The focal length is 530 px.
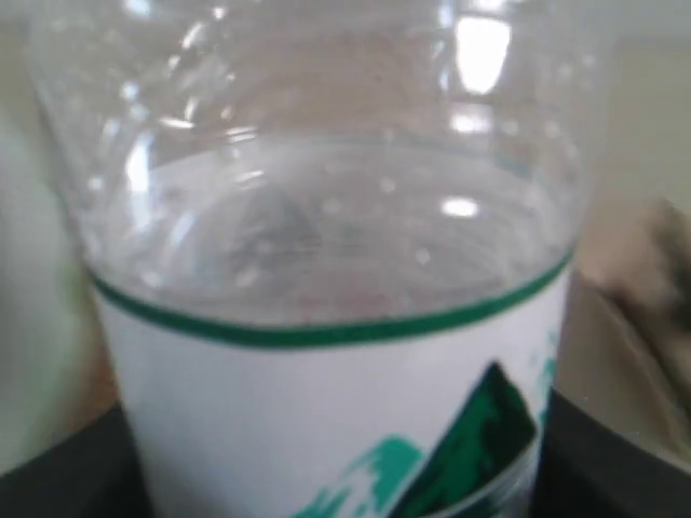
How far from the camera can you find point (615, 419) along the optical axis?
0.324 m

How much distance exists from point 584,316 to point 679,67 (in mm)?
210

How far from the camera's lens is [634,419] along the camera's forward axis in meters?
0.321

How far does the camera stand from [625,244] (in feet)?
1.038

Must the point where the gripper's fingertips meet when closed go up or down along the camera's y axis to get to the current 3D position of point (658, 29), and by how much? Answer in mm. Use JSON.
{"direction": "up", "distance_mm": 192}

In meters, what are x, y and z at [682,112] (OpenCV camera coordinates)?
(0.246, -0.090, 0.389)

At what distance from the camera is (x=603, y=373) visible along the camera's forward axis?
33.5cm

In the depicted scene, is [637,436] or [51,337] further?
[637,436]

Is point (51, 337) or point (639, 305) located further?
point (639, 305)

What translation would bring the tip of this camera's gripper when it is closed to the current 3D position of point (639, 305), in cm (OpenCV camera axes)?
(17.1, 0.8, 19.0)

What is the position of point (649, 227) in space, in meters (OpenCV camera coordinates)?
(0.180, -0.006, 0.316)

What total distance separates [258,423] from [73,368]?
0.745 feet

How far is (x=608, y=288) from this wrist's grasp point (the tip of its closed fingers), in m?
0.248

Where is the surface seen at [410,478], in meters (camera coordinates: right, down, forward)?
(0.008, 0.028, 0.062)

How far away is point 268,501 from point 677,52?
0.468m

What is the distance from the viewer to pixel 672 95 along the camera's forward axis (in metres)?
0.396

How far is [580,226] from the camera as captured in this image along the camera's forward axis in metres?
0.366

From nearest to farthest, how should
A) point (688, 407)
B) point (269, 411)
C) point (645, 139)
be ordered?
point (269, 411) < point (688, 407) < point (645, 139)

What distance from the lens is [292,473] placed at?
6.1 centimetres

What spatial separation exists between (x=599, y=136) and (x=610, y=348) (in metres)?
0.157

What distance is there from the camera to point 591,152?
39.3cm

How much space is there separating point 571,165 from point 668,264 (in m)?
0.100

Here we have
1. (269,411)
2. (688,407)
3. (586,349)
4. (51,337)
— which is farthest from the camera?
(586,349)

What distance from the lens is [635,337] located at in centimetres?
29.9

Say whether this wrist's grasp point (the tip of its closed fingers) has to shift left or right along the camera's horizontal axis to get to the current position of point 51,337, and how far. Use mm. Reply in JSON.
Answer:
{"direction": "left", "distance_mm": 132}

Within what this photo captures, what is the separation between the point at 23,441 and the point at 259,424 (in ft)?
0.728
